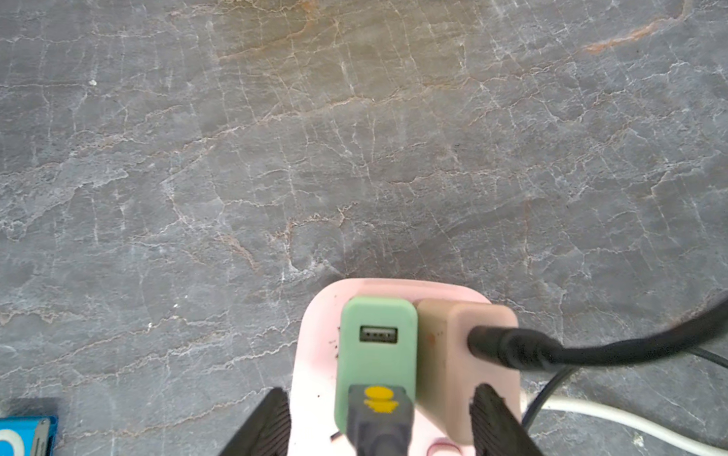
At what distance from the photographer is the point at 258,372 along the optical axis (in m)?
0.179

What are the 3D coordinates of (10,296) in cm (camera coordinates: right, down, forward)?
(-19.4, 3.5, 19.0)

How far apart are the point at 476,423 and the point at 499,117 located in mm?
173

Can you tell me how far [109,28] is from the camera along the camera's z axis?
22.2 cm

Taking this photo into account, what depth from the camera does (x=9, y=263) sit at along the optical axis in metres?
0.194

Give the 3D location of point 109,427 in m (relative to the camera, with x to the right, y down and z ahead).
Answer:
(-0.129, 0.094, 0.176)

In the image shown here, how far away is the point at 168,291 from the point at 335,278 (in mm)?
93

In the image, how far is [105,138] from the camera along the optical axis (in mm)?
207

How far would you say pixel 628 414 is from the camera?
17.0 centimetres

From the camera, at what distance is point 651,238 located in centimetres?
18.8

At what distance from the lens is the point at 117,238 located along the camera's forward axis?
0.195m

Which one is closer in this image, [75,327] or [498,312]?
[498,312]

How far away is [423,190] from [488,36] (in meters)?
0.109

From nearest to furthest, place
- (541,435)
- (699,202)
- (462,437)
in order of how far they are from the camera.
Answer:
(462,437), (541,435), (699,202)

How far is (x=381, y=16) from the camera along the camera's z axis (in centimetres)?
21.9

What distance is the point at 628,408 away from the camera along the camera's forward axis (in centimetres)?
17.2

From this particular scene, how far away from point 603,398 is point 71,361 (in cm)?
28.1

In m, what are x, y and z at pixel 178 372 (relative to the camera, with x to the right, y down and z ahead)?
(-0.097, 0.071, 0.180)

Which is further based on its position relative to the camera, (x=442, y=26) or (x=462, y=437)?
(x=442, y=26)

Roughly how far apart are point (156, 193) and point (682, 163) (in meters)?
0.316

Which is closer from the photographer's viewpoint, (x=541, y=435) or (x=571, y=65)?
(x=541, y=435)

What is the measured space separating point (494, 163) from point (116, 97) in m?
0.238

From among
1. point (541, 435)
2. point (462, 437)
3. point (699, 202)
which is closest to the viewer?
point (462, 437)
